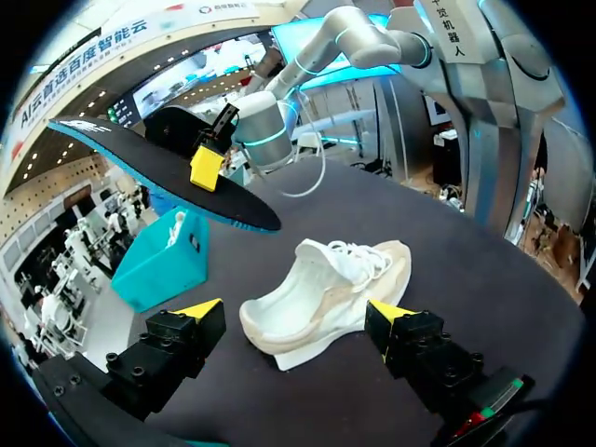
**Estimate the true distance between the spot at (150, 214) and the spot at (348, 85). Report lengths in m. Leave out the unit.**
3.94

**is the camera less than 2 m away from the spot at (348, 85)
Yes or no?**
no

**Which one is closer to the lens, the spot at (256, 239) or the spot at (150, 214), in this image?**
spot at (256, 239)

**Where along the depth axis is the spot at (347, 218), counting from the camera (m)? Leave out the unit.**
0.51

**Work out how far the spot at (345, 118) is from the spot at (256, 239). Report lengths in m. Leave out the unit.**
2.26

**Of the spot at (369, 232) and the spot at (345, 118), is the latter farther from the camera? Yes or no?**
yes

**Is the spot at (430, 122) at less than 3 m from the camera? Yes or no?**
yes

